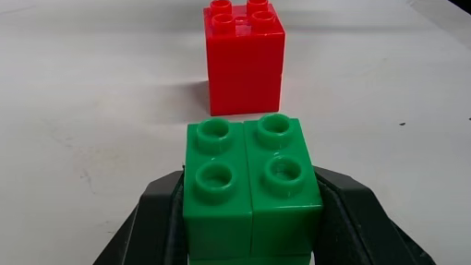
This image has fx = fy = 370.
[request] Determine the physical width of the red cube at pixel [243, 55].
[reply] ~0.030 metres
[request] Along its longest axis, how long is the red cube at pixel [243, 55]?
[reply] ~0.048 metres
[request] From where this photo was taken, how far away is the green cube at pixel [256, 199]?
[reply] ~0.080 metres
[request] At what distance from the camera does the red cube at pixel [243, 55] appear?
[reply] ~0.144 metres
